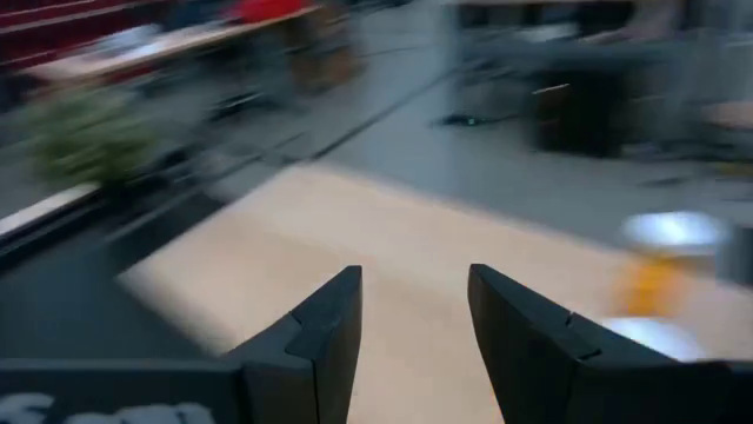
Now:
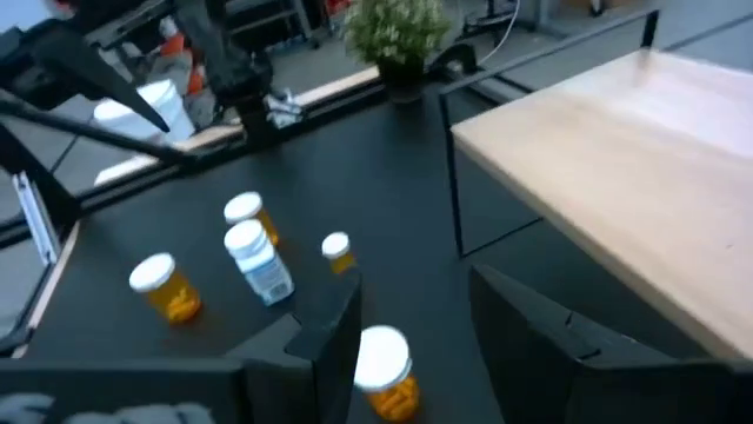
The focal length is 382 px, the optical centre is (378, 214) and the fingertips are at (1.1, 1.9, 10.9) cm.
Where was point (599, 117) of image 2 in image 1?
[273, 233]
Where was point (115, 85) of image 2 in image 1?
out of view
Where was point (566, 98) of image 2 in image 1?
[237, 219]
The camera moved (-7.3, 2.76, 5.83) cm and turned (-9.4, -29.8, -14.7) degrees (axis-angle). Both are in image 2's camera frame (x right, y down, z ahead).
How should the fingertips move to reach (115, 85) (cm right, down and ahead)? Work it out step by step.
Same point in image 1: out of view, so can't triangulate
Depth by eye ≈ 24.7 cm
Right of the camera ≈ -17.2 cm
Down from the camera ≈ -8.4 cm
From the fingertips = (right, down, depth) - fingertips = (-17.2, -8.4, 24.7) - (1.1, 1.9, 10.9) = (-18.3, -10.3, 13.8) cm
Is that point where the fingertips would close? no
